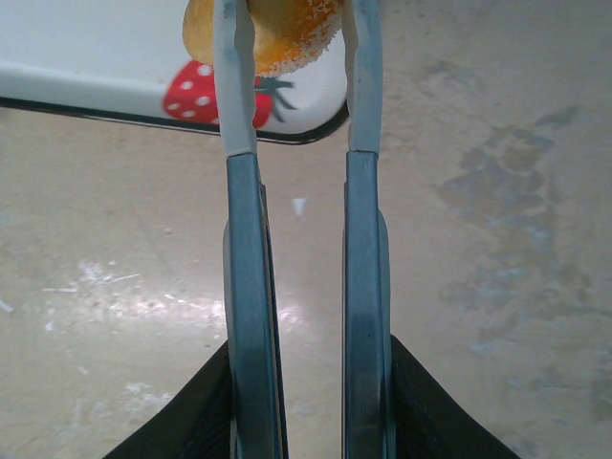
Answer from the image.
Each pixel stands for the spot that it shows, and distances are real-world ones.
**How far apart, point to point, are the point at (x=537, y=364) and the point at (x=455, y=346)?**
Around 0.078 m.

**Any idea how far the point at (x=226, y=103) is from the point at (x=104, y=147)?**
Around 0.212 m.

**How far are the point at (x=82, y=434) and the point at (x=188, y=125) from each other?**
Around 0.276 m.

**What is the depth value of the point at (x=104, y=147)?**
Around 0.259 m.

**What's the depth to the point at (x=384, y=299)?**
Around 0.081 m.

